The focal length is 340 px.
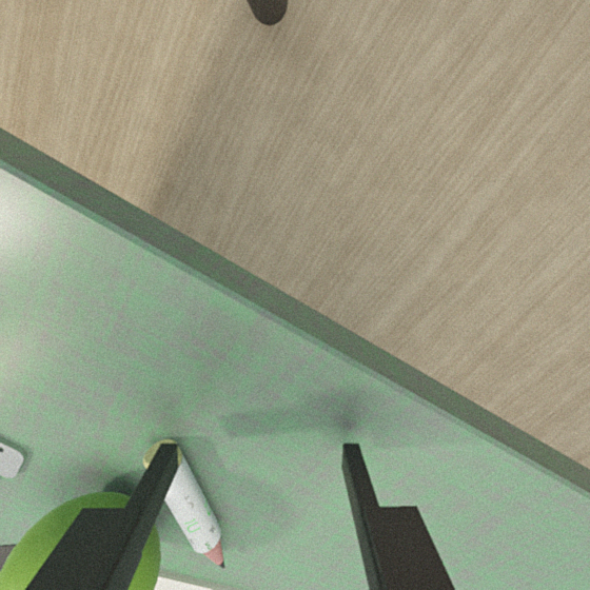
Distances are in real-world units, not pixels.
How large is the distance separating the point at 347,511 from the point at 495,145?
100.8cm

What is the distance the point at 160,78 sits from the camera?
0.88m

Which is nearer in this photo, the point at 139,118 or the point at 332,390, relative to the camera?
the point at 332,390

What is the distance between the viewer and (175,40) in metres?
0.84

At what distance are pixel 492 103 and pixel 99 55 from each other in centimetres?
101.4

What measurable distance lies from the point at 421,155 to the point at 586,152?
420 mm

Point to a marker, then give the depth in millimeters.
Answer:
(192,509), 165 millimeters

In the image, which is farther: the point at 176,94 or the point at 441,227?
the point at 441,227

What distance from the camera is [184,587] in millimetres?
211

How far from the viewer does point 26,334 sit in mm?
147

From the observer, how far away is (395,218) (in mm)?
980

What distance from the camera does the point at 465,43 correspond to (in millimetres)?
807

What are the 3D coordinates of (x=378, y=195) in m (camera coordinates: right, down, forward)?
(0.239, -0.284, 0.958)

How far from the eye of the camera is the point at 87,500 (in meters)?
0.16

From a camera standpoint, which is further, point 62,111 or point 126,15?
point 62,111

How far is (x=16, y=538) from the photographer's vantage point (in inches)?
8.24

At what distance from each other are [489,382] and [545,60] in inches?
37.50

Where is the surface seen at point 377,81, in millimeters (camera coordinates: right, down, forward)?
(209, -539, 849)
